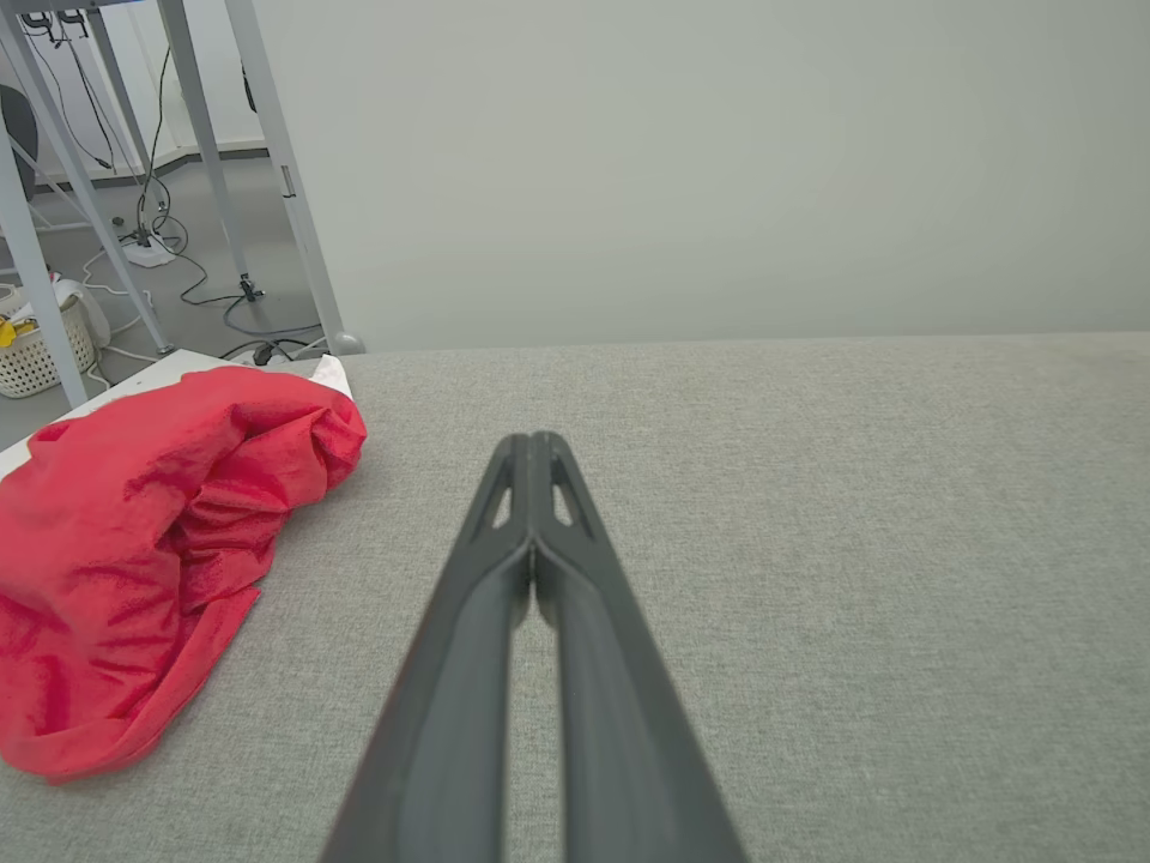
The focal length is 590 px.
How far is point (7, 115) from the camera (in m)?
1.702
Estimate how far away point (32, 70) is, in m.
0.942
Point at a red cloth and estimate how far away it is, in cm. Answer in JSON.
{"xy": [119, 561], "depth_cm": 21.3}
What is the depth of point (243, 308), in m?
1.313
